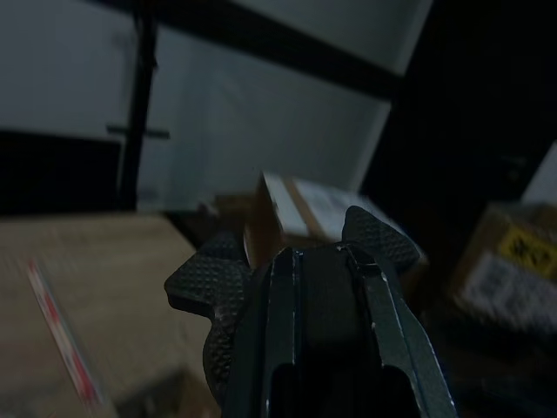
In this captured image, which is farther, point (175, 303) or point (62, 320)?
point (62, 320)

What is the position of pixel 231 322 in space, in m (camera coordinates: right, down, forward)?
(-0.015, 0.033, 0.101)

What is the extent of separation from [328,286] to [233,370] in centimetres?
3.1

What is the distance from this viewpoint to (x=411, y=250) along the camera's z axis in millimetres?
129

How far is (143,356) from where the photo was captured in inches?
13.04

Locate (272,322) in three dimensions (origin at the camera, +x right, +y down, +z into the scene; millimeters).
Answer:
(-2, 23, 72)

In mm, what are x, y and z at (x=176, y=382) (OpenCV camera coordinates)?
(-83, 135, 272)

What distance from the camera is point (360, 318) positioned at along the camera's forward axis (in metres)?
0.077

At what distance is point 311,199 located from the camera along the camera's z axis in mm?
585

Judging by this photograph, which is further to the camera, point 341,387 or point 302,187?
point 302,187

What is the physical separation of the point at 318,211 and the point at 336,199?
0.304ft

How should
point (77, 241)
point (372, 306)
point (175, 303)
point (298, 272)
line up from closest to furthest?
point (372, 306) → point (298, 272) → point (175, 303) → point (77, 241)

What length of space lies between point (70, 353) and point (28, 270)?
141mm

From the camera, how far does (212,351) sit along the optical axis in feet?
0.316

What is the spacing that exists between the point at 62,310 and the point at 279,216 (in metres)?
0.264

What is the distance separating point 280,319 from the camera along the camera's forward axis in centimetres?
7.2

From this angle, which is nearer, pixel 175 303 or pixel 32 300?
pixel 175 303

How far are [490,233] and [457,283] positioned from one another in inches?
4.46

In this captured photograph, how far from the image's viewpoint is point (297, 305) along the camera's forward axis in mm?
78

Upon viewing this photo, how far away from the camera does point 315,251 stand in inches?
4.12

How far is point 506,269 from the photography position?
0.623 m

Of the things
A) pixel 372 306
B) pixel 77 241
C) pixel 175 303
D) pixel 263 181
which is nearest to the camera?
pixel 372 306

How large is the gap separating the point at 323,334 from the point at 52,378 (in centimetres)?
30.8
